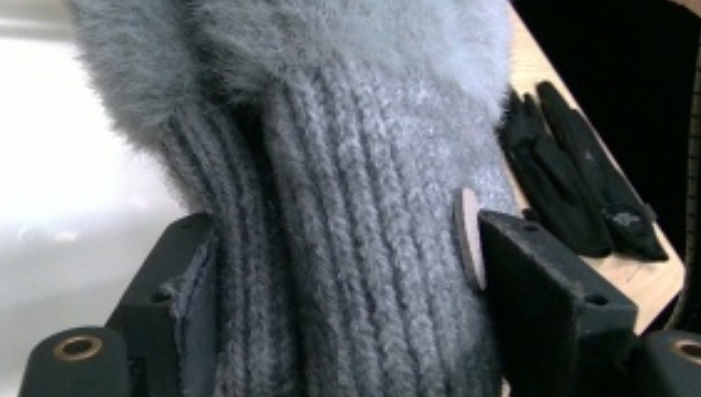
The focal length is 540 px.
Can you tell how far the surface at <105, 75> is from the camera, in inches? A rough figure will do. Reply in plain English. The camera is separated from the surface at <105, 75> by 4 in.
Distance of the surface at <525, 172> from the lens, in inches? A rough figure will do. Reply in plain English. Along the camera's viewing axis, the surface at <525, 172> is 19 in out.
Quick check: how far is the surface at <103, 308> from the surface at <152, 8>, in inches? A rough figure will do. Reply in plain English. The straight-line distance between the surface at <103, 308> and the surface at <152, 8> is 6 in.
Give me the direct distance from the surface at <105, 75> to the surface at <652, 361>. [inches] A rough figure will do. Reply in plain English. The distance from the surface at <105, 75> to the surface at <652, 361> is 4 in.
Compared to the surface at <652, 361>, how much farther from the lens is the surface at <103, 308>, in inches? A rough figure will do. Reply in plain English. Seen from the camera, the surface at <103, 308> lies further off than the surface at <652, 361> by about 6 in.
